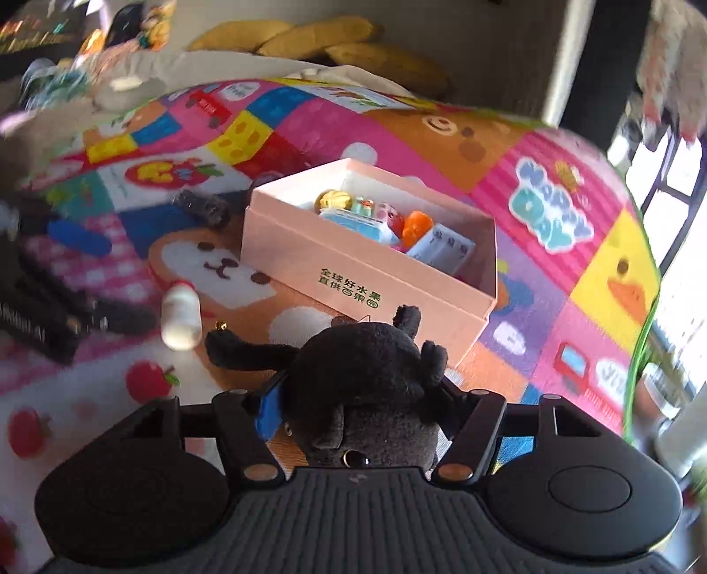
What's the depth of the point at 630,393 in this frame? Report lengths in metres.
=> 0.286
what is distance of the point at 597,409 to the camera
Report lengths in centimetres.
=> 25.2
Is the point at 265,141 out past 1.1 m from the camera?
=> Nope.
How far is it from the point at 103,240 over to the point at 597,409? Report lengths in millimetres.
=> 497
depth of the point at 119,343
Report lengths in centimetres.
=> 16.4
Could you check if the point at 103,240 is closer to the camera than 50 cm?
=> Yep.
